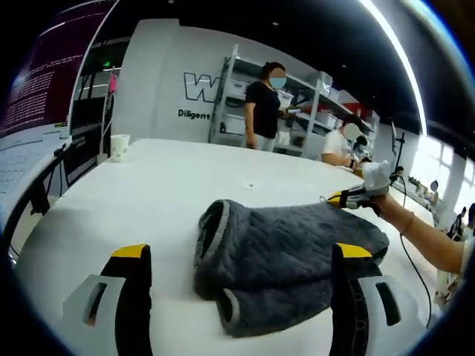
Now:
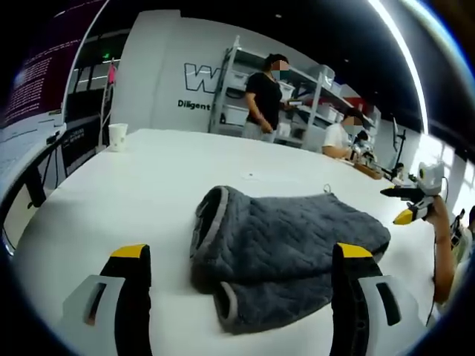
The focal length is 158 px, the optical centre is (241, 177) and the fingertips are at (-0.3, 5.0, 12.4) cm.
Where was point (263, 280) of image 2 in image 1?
[263, 287]
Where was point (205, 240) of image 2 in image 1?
[209, 250]
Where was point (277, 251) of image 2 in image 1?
[276, 260]
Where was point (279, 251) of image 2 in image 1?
[278, 259]
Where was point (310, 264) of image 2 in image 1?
[309, 271]
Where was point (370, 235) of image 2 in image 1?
[368, 241]
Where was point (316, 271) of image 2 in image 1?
[315, 278]
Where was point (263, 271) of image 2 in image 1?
[264, 279]
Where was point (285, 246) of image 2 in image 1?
[284, 255]
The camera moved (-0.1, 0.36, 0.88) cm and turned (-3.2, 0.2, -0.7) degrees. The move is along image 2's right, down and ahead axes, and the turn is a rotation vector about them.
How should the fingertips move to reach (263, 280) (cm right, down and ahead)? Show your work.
Match in image 1: (263, 287)
Lens distortion: too large to triangulate
Estimated depth ≈ 13.4 cm
Right of the camera ≈ 2.2 cm
Down from the camera ≈ 10.4 cm
From the fingertips = (right, down, depth) - fingertips = (2.2, 10.4, 13.4) - (-0.3, 5.0, 12.4) = (2.5, 5.4, 1.0) cm
Would closing now pinch that exact spot? no
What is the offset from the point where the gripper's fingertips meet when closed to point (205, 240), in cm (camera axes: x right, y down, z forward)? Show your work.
Match in image 1: (209, 250)
Lens distortion: small
With the camera's turn undone = (209, 250) rotated by (3.2, -0.2, 0.7) degrees = (208, 239)
Disparity in x = 208 - 205 = 3 px, too small to triangulate
Estimated depth ≈ 12.6 cm
Right of the camera ≈ -3.1 cm
Down from the camera ≈ 5.4 cm
From the fingertips = (right, down, depth) - fingertips = (-3.1, 5.4, 12.6) - (-0.3, 5.0, 12.4) = (-2.8, 0.4, 0.2) cm
Would closing now pinch that exact spot? maybe
